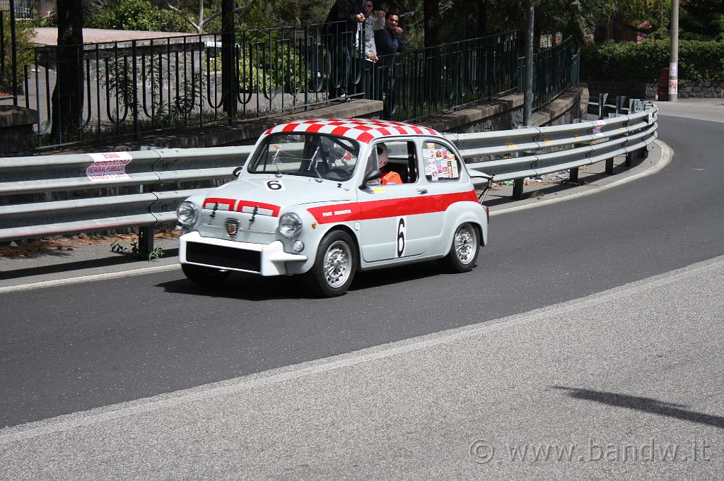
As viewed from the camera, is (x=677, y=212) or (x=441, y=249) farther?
(x=677, y=212)

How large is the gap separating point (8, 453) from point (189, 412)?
1.02 m

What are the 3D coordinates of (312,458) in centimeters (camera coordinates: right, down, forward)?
(-24, 107, 496)

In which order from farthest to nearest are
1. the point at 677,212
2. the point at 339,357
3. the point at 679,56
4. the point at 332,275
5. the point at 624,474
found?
the point at 679,56 → the point at 677,212 → the point at 332,275 → the point at 339,357 → the point at 624,474

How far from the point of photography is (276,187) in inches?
351

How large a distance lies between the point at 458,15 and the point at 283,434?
82.9ft

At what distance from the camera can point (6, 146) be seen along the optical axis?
11.6m

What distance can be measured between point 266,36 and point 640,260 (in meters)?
7.34

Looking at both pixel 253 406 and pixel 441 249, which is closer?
pixel 253 406

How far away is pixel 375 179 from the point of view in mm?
9250

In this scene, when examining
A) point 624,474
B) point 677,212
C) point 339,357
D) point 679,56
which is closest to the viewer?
point 624,474

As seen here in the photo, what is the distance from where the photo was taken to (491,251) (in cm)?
1152

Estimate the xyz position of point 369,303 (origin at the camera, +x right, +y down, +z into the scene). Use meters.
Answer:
(0.06, 0.54, 8.66)

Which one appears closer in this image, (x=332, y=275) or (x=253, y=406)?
(x=253, y=406)

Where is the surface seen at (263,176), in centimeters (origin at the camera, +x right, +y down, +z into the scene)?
(-92, -60, 942)

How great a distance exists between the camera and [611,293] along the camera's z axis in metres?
9.18

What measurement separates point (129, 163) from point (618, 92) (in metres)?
50.8

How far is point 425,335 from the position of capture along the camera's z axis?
7531mm

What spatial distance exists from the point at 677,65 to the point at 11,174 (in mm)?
47933

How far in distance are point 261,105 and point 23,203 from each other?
653 centimetres

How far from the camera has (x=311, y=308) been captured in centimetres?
835

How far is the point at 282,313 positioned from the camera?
8.11 m

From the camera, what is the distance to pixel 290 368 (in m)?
6.56
